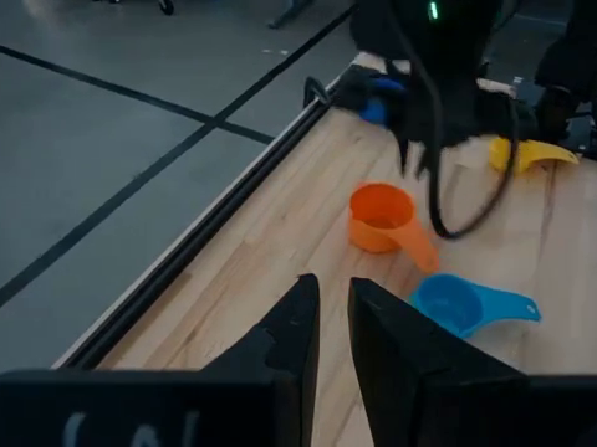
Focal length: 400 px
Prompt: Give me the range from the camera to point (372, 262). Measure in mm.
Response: 508 millimeters

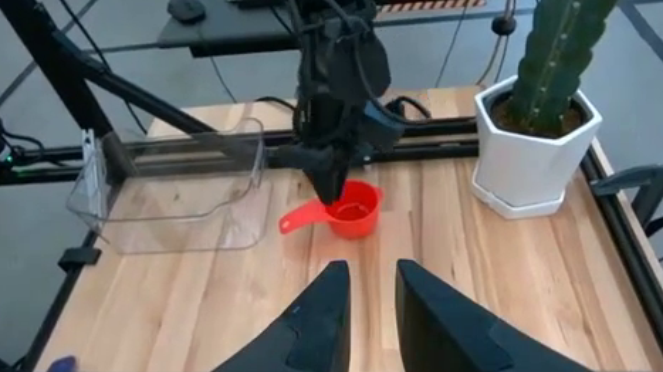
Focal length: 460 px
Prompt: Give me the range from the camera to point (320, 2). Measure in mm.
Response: 453 millimeters

